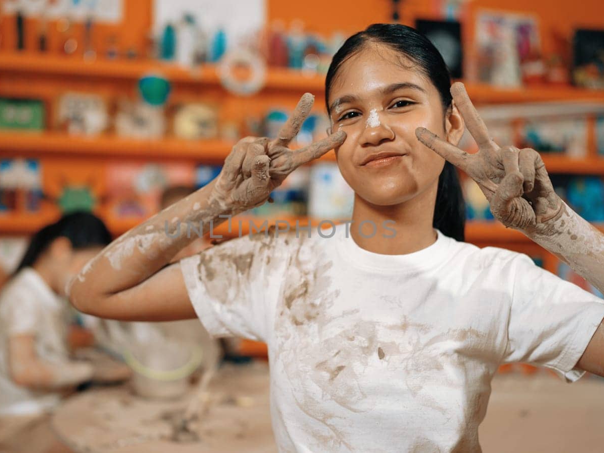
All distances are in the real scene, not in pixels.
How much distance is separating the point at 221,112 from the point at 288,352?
262 centimetres

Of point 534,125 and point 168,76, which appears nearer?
point 168,76

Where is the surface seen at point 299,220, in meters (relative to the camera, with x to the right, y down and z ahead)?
(-0.02, -0.03, 3.13)

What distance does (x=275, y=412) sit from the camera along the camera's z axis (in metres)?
0.90

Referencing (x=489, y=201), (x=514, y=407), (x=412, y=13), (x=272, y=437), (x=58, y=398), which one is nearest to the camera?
(x=489, y=201)

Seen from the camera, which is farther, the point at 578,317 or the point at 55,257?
the point at 55,257

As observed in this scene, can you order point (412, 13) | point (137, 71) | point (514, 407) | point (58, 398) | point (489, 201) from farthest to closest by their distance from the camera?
1. point (412, 13)
2. point (137, 71)
3. point (58, 398)
4. point (514, 407)
5. point (489, 201)

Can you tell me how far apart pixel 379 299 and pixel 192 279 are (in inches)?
11.9

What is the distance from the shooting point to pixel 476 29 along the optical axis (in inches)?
145

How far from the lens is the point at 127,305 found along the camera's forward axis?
94 centimetres

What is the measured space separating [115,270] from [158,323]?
1.12m

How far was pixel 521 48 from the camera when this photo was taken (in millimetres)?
3725

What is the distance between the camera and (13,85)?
10.1ft

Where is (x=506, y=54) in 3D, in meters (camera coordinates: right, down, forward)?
(1.24, -1.05, 3.62)

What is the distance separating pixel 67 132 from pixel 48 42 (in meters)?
0.53

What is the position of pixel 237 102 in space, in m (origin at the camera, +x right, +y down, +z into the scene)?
(-0.37, -0.71, 3.36)

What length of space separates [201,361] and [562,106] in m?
2.83

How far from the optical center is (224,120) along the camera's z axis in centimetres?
330

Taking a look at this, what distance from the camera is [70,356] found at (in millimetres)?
2209

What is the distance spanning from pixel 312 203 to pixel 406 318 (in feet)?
7.79

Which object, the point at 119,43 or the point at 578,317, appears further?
the point at 119,43

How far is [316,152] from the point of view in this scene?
0.84 m

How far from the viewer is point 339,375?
846 millimetres
